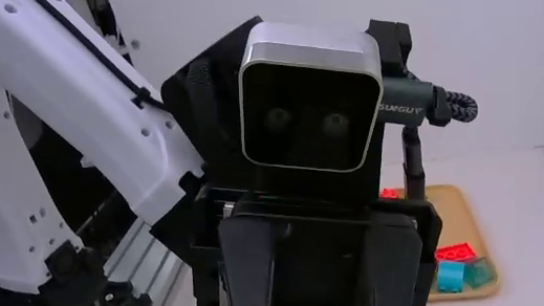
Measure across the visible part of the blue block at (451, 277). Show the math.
Real span ≈ 4.1 cm
Opposite edges: (451, 261), (451, 292)
Span in pixels = 292 − 261 = 31 px
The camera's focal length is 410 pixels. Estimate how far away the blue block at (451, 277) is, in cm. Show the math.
Depth = focal length × real span / span in pixels = 410 × 4.1 / 31 = 54.2 cm
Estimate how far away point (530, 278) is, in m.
0.548
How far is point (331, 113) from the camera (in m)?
0.130
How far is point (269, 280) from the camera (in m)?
0.129
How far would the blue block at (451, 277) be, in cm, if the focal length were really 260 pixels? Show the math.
Depth = focal length × real span / span in pixels = 260 × 4.1 / 31 = 34.4 cm
